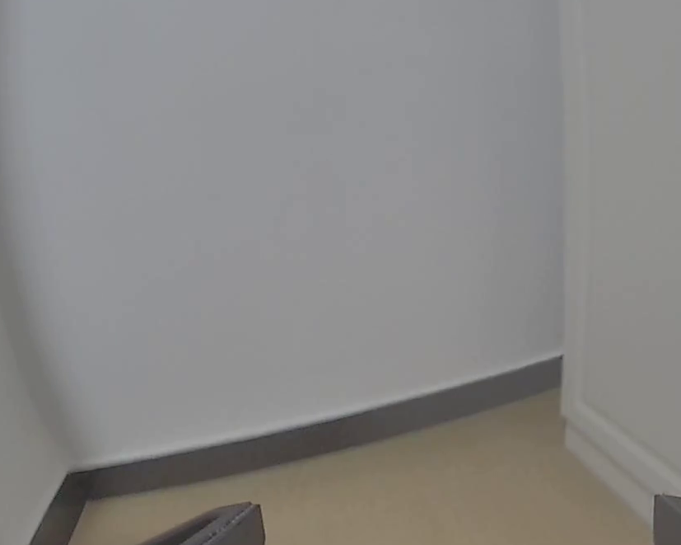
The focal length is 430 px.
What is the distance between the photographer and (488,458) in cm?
79.7

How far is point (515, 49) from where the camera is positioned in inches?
30.66

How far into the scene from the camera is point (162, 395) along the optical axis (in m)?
0.846

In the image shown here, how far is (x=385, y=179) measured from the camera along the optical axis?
812 mm

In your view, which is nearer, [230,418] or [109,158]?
[109,158]

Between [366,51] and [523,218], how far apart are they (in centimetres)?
47.5

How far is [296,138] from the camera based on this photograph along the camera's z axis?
777 mm

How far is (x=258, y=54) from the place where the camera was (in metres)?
0.733

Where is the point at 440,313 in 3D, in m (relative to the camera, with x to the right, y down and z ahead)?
(0.212, 0.088, 0.889)

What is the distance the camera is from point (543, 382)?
37.88 inches

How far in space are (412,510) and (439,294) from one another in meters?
0.435

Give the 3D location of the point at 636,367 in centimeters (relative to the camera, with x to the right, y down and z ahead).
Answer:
(43.0, 14.0, 51.5)

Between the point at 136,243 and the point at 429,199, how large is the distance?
562mm

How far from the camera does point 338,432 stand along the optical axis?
2.992ft

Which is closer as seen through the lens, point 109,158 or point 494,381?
point 109,158

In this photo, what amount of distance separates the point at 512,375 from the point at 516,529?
1.346 ft

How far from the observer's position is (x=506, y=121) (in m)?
0.813

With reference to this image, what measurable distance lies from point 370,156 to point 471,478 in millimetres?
658

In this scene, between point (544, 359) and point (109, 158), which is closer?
point (109, 158)

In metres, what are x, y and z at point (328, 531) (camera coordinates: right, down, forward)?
(-0.040, 0.461, 0.702)

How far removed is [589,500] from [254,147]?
0.883 m
